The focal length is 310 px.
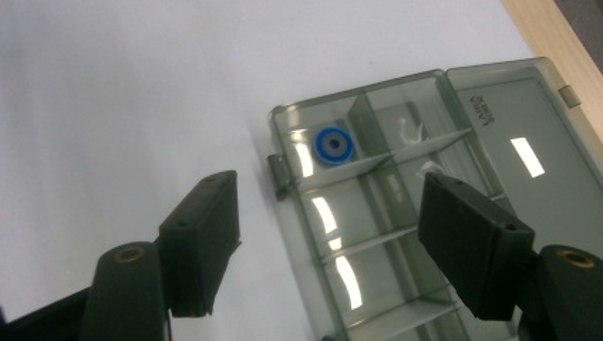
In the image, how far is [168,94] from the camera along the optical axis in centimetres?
23.0

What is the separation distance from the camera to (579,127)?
0.264 meters

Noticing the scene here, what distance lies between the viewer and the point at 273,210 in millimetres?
215

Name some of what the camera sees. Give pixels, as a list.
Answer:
- blue ring (333, 145)

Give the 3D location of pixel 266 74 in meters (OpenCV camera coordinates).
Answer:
(-0.027, -0.077, 0.246)

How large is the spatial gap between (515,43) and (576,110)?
0.081 meters

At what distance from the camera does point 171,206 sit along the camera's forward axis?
8.14 inches

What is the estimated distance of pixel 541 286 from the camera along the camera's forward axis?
6.0 cm

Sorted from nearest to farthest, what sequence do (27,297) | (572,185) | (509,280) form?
(509,280) < (27,297) < (572,185)

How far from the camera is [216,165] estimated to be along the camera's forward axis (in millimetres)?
219

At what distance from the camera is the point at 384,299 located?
207mm

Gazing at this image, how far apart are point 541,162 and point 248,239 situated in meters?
0.244

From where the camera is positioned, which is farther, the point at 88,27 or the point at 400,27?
the point at 400,27

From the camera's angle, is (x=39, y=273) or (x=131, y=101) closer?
(x=39, y=273)

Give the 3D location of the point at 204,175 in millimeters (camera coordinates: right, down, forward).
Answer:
(-67, 3, 216)

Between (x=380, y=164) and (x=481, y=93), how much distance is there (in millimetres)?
126

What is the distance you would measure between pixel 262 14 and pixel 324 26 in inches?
2.14

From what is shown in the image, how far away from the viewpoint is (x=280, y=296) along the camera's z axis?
0.200 m
